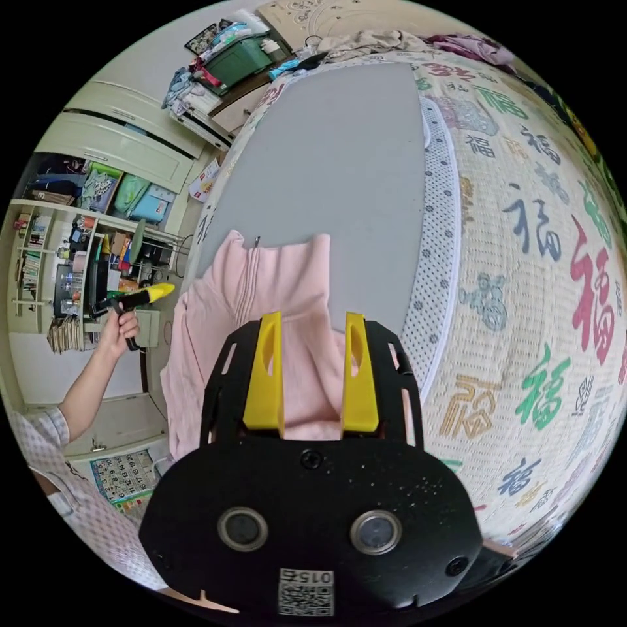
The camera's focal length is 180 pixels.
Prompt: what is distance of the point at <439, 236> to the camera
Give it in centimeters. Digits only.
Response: 17.0

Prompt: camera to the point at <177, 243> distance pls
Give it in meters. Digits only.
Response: 1.408

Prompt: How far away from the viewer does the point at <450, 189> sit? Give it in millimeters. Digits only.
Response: 159

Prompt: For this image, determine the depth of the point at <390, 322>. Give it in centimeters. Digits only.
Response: 19.4

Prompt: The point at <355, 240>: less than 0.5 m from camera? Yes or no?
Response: Yes.

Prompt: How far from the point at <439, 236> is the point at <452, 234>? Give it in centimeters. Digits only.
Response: 1.7

